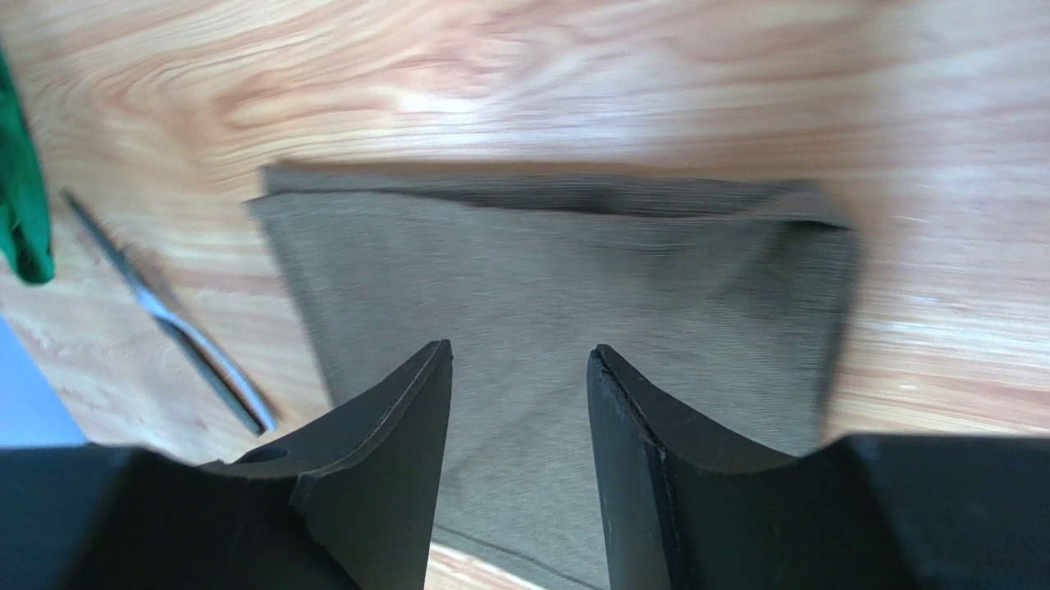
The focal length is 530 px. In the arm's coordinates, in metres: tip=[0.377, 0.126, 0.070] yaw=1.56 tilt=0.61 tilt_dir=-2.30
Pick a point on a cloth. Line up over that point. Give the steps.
Cloth: at (679, 269)
Going straight down, the gripper lands at: (589, 275)
Offset right in the picture ≈ 0.031 m
Offset up in the picture ≈ 0.009 m
Picture right, in the arm's axes = (cos(yaw), sin(yaw)) = (cos(1.56), sin(1.56)) = (0.011, 1.000)
Picture up, in the arm's axes = (-sin(yaw), cos(yaw)) = (-1.000, 0.011)
Move = offset right · picture right + offset up · picture up = 0.031 · (0.011, 1.000) + 0.009 · (-1.000, 0.011) = (-0.009, 0.031) m
New position = tip + move = (0.377, 0.126) + (-0.009, 0.031) = (0.368, 0.157) m
Length of the move = √((-0.009)² + 0.031²) = 0.032 m
Lined up before the move (within 0.02 m)? 0.032 ≥ 0.02, so no
